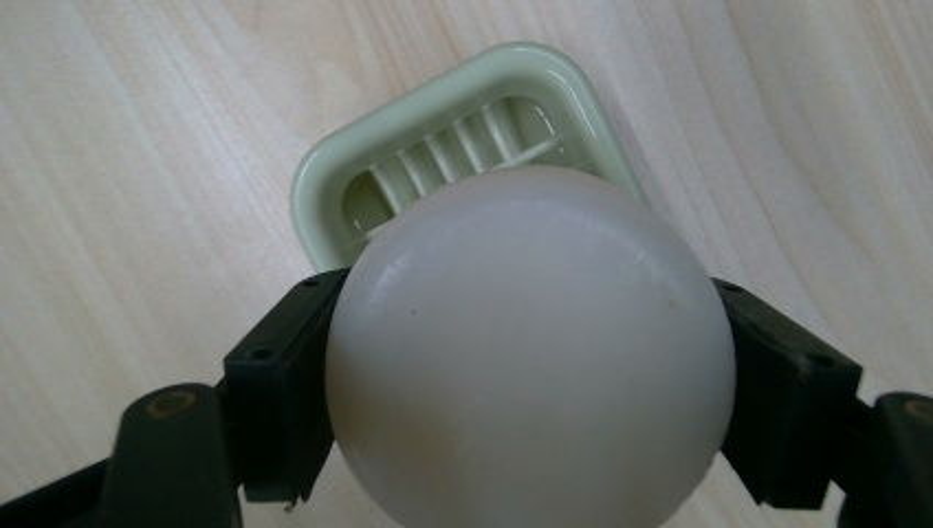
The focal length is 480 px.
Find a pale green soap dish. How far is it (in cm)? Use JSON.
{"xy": [507, 113], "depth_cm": 14.2}
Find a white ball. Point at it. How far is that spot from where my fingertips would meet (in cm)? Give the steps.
Where the fingertips would meet: at (503, 291), depth: about 11.2 cm
White ball: at (533, 359), depth: about 6.9 cm
Ahead = object depth - fingertip depth = 6.9 - 11.2 = -4.3 cm
Right of the fingertips: about 0.1 cm
Down from the fingertips: about 0.7 cm
Total distance = sqrt(ahead^2 + right^2 + down^2) = sqrt((-4.3)^2 + 0.1^2 + 0.7^2) = 4.4 cm
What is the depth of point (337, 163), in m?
0.122
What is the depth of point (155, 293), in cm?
16.3
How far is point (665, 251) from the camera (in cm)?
6.9
